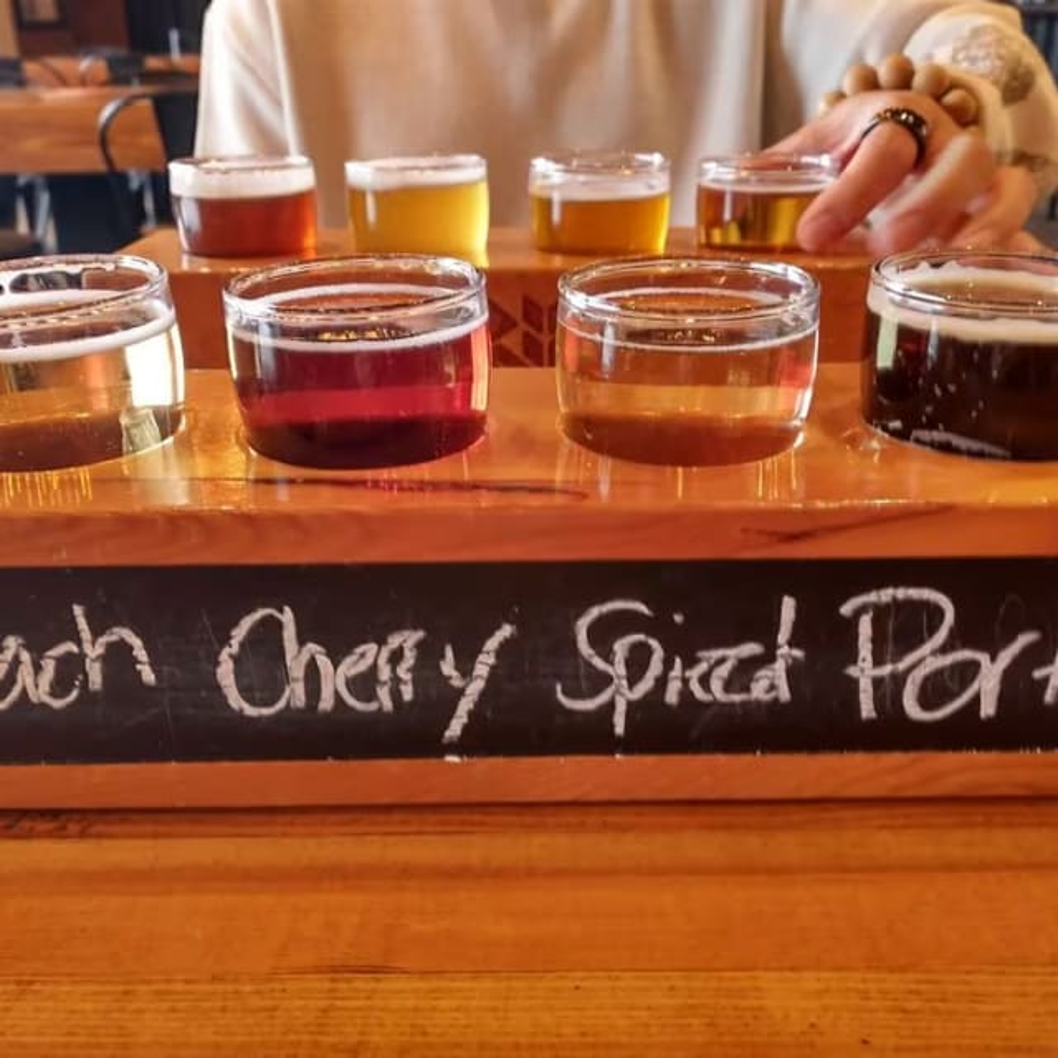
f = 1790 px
(1) Which is further off, the beaded bracelet at [911, 81] or the golden beer glass at [685, 357]?
Solution: beaded bracelet
(2) At what distance from the camera does the black ring on finger at [903, 123] appear (mm)? Just the number.
Solution: 672
(3) Need the farther of the tasting glass at [359, 357] and the pale yellow beer glass at [420, 205] from the camera.
Solution: pale yellow beer glass
(4) How wide is the tasting glass at [359, 357] where the fingers would close on it (mm)? Just the number.
Solution: 57
(5) the black ring on finger at [903, 123] how wide
(Unit: mm) Just the number.
Solution: 23
